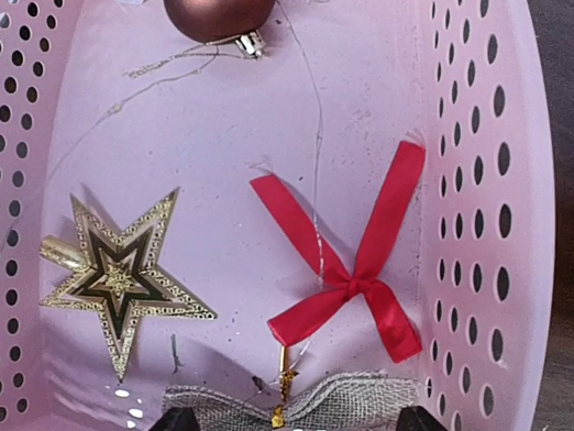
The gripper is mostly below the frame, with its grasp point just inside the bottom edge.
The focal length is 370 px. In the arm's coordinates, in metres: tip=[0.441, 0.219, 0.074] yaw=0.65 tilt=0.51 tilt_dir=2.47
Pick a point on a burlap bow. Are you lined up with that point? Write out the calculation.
Burlap bow: pixel (352, 400)
Where the gripper would land: (314, 371)
Error right in the picture ≈ 0.016 m
Error up in the picture ≈ -0.014 m
Picture right, in the arm's axes = (cos(yaw), sin(yaw)) = (cos(0.65), sin(0.65)) = (0.796, 0.605)
Picture up, in the arm's axes = (-sin(yaw), cos(yaw)) = (-0.605, 0.796)
Move = error right × picture right + error up × picture up = 0.016 × (0.796, 0.605) + (-0.014) × (-0.605, 0.796) = (0.021, -0.001) m
Goal = tip + move = (0.441, 0.219) + (0.021, -0.001) = (0.462, 0.218) m
Distance to move = √(0.021² + (-0.001)²) = 0.021 m
Lined up (within 0.02 m)? 0.021 ≥ 0.02, so no
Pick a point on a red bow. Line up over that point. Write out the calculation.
Red bow: pixel (308, 316)
Where the gripper would land: (314, 371)
Error right in the picture ≈ -0.001 m
Error up in the picture ≈ 0.025 m
Picture right, in the arm's axes = (cos(yaw), sin(yaw)) = (cos(0.65), sin(0.65)) = (0.796, 0.605)
Picture up, in the arm's axes = (-sin(yaw), cos(yaw)) = (-0.605, 0.796)
Move = error right × picture right + error up × picture up = -0.001 × (0.796, 0.605) + 0.025 × (-0.605, 0.796) = (-0.016, 0.019) m
Goal = tip + move = (0.441, 0.219) + (-0.016, 0.019) = (0.425, 0.238) m
Distance to move = √((-0.016)² + 0.019²) = 0.025 m
Lined up to begin with (within 0.02 m)? 0.025 ≥ 0.02, so no
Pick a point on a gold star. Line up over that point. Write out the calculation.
Gold star: pixel (117, 282)
Where the gripper would land: (314, 371)
Error right in the picture ≈ -0.093 m
Error up in the picture ≈ 0.037 m
Picture right, in the arm's axes = (cos(yaw), sin(yaw)) = (cos(0.65), sin(0.65)) = (0.796, 0.605)
Picture up, in the arm's axes = (-sin(yaw), cos(yaw)) = (-0.605, 0.796)
Move = error right × picture right + error up × picture up = -0.093 × (0.796, 0.605) + 0.037 × (-0.605, 0.796) = (-0.096, -0.027) m
Goal = tip + move = (0.441, 0.219) + (-0.096, -0.027) = (0.345, 0.192) m
Distance to move = √((-0.096)² + (-0.027)²) = 0.100 m
Lined up to begin with (within 0.02 m)? 0.100 ≥ 0.02, so no
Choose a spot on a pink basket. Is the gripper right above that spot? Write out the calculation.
Pink basket: pixel (422, 54)
Where the gripper would land: (314, 371)
Error right in the picture ≈ 0.053 m
Error up in the picture ≈ 0.136 m
Picture right, in the arm's axes = (cos(yaw), sin(yaw)) = (cos(0.65), sin(0.65)) = (0.796, 0.605)
Picture up, in the arm's axes = (-sin(yaw), cos(yaw)) = (-0.605, 0.796)
Move = error right × picture right + error up × picture up = 0.053 × (0.796, 0.605) + 0.136 × (-0.605, 0.796) = (-0.040, 0.140) m
Goal = tip + move = (0.441, 0.219) + (-0.040, 0.140) = (0.401, 0.359) m
Distance to move = √((-0.040)² + 0.140²) = 0.146 m
Lined up (within 0.02 m)? 0.146 ≥ 0.02, so no
